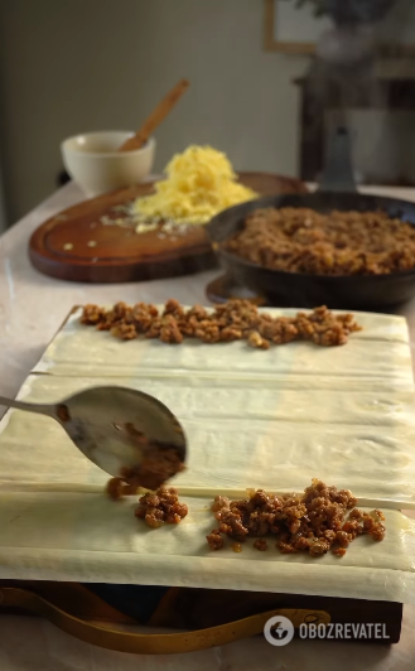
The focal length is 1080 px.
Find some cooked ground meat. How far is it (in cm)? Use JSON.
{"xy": [220, 324], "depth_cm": 117.8}
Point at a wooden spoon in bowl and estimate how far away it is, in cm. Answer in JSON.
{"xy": [155, 117], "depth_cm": 156.6}
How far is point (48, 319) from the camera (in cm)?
128.5
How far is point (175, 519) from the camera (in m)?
0.932
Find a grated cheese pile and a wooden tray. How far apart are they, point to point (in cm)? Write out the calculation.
Grated cheese pile: at (193, 189), depth ≈ 150.4 cm
Wooden tray: at (125, 244), depth ≈ 142.1 cm
Difference in the image plane ≈ 12.1 cm
Depth difference = 150.4 − 142.1 = 8.3 cm
Distance = √(difference in the image plane² + depth difference²) = √(12.1² + 8.3²) = 14.7 cm
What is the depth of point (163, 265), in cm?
138.0
